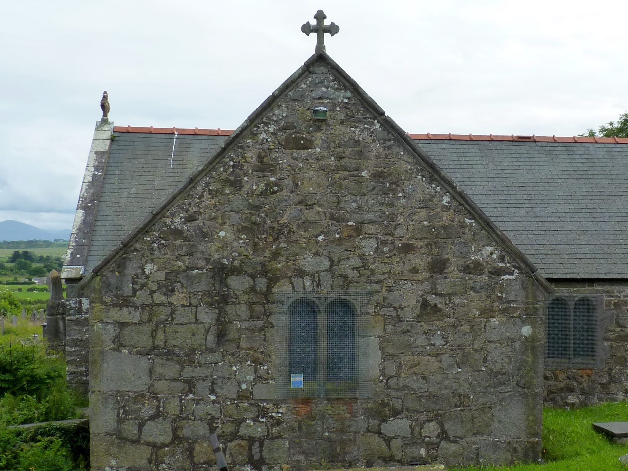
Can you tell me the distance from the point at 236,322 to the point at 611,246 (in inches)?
382

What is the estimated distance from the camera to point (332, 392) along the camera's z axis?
380 inches

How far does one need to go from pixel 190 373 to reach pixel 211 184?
2.59m

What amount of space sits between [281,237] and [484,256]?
9.53 ft

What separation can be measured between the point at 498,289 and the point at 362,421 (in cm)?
270

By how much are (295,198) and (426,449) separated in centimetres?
403

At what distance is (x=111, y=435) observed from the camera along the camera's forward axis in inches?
380

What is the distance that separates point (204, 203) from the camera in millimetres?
9663

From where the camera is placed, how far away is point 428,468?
29.7ft

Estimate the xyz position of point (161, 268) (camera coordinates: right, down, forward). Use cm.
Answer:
(-204, 45, 962)

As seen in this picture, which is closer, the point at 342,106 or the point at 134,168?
the point at 342,106

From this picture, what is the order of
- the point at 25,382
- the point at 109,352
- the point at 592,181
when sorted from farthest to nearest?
the point at 592,181 → the point at 25,382 → the point at 109,352

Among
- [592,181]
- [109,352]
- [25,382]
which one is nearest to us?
[109,352]

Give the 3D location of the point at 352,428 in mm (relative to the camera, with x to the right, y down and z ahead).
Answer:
(553, 2713, 9622)

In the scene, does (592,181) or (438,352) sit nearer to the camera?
(438,352)

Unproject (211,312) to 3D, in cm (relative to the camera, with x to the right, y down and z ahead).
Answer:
(-138, 106, 962)

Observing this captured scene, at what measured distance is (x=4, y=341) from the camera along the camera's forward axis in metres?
22.6

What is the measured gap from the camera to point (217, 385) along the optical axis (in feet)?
31.5

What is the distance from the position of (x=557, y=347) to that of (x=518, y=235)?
8.92 ft

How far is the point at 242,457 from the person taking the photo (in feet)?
31.5

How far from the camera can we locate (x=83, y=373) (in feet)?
51.1

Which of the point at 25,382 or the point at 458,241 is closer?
the point at 458,241

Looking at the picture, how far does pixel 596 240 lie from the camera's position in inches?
603
